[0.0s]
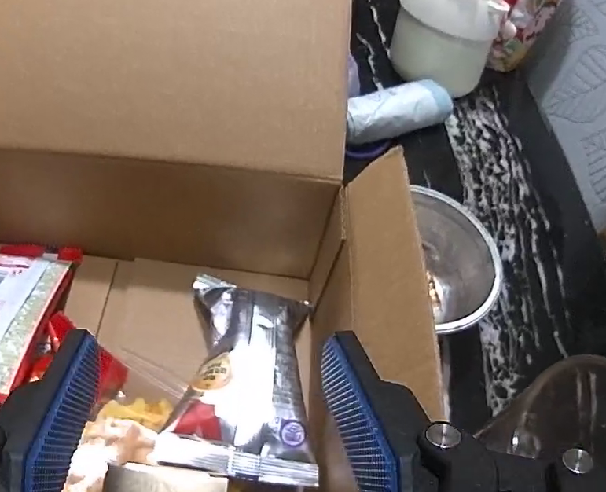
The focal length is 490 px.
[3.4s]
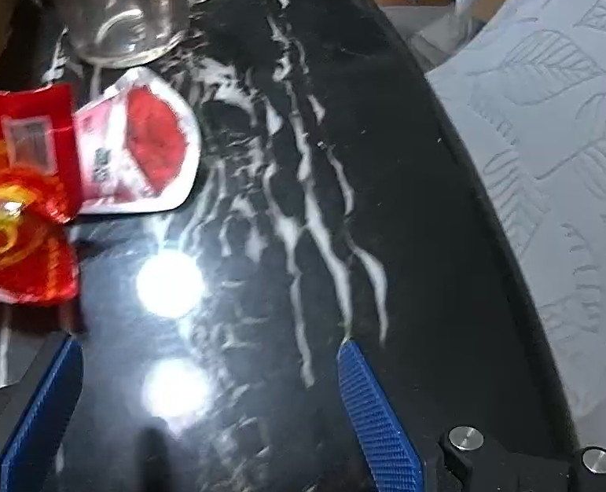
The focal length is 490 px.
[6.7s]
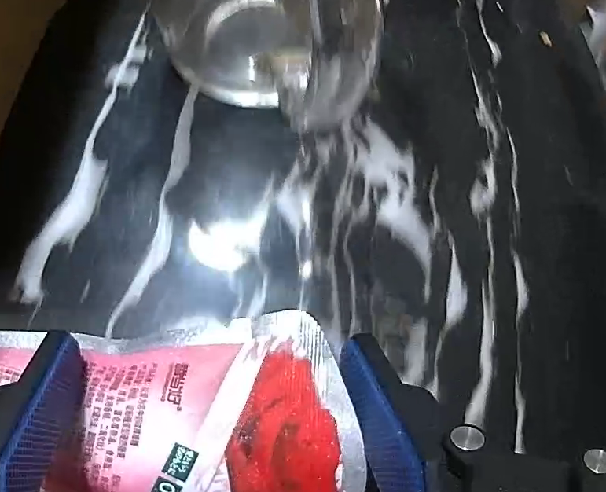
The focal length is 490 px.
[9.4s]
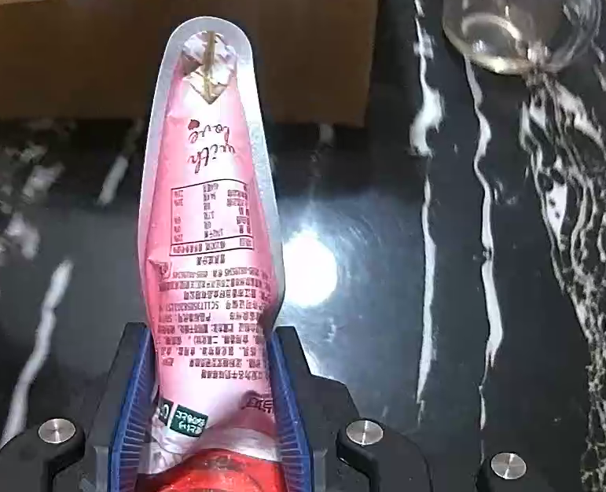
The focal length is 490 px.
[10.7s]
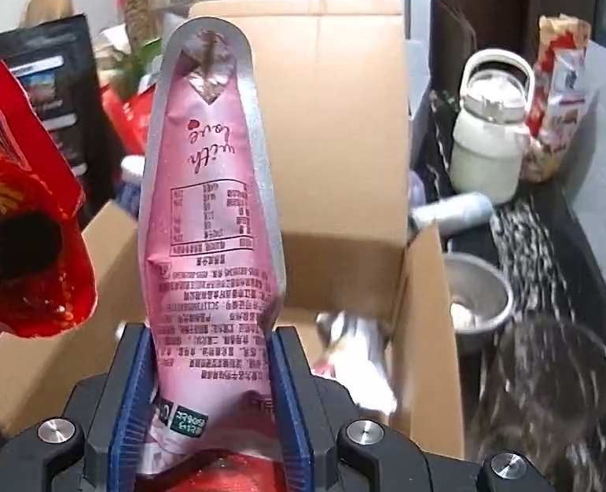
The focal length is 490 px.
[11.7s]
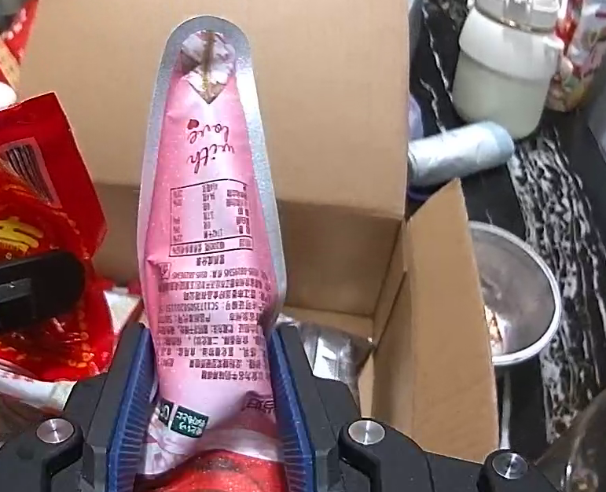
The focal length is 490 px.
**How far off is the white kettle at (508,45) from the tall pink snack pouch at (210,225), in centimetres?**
around 36.7 cm

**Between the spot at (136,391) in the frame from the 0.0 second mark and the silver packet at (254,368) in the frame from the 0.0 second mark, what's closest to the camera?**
the silver packet at (254,368) in the frame from the 0.0 second mark

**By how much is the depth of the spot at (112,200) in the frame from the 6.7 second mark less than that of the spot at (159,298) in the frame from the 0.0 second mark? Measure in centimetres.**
12.8 cm

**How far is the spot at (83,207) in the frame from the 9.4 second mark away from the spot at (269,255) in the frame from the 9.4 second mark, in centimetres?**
around 13.5 cm

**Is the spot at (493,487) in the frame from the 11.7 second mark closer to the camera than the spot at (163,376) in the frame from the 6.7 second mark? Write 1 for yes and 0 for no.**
1

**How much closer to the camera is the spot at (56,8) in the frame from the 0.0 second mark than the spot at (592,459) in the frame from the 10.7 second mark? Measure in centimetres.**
11.1 cm

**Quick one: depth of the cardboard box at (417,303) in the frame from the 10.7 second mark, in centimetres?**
around 33.0 cm

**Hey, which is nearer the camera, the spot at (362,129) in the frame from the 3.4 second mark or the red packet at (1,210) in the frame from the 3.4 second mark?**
the red packet at (1,210) in the frame from the 3.4 second mark

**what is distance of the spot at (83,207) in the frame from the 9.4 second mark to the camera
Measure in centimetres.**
around 21.3 cm

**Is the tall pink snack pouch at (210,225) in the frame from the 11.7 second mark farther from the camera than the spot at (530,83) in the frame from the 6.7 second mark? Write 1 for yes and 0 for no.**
0

